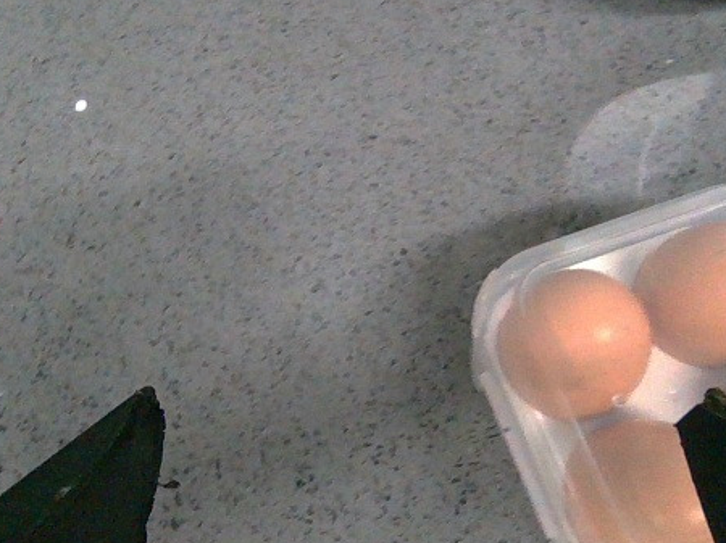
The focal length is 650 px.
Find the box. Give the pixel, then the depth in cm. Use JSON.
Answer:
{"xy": [517, 411], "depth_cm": 18.1}

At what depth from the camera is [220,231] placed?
0.840ft

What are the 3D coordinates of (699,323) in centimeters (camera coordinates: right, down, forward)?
(9.2, 1.4, 17.6)

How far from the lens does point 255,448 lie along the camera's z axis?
215 mm

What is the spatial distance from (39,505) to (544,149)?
235 mm

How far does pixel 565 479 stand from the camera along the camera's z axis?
0.168m

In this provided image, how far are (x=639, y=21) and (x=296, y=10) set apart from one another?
0.529 feet

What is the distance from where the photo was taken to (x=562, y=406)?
0.571 feet

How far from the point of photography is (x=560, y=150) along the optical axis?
10.37 inches

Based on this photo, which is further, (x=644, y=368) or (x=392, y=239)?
(x=392, y=239)

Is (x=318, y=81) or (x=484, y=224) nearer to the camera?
(x=484, y=224)

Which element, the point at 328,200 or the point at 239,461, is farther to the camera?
the point at 328,200

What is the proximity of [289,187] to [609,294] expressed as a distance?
0.138m

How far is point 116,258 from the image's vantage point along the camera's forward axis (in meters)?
0.253

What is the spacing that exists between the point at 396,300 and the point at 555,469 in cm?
8.8

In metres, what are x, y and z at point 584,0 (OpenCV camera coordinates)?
(0.105, -0.128, 0.303)

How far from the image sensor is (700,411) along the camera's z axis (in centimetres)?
9.7

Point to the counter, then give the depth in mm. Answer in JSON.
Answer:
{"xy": [221, 139], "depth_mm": 278}

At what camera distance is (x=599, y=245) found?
7.29 inches
